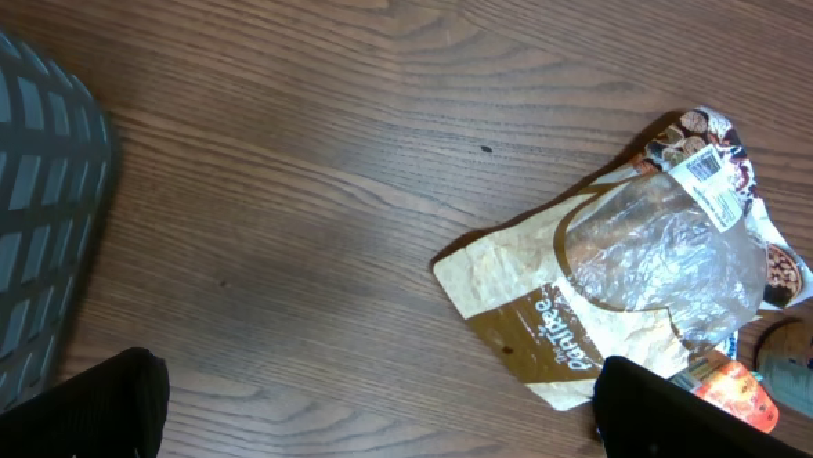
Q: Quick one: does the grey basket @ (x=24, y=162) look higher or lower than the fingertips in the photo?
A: higher
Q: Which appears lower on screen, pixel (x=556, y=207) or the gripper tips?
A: the gripper tips
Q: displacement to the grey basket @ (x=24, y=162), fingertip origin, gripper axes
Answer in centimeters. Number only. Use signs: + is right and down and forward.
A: (-14.6, -1.2, +10.4)
